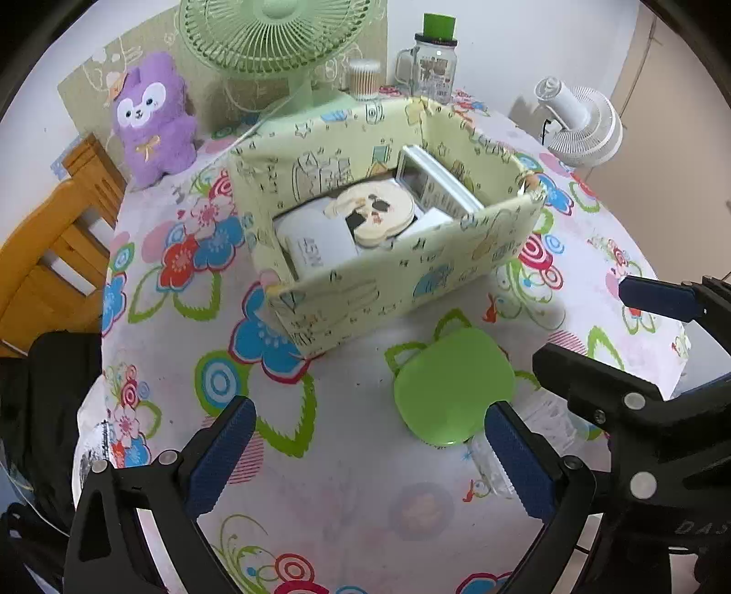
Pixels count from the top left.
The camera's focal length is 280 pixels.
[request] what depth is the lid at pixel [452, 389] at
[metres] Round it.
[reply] 0.20 metres
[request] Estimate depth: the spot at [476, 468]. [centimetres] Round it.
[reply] 18 centimetres
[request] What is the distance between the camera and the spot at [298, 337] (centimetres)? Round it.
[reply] 17 centimetres
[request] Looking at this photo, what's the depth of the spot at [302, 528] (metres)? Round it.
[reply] 0.16 metres
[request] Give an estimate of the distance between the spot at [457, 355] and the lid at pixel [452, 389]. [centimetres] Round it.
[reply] 3 centimetres
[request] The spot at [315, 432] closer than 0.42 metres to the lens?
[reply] Yes
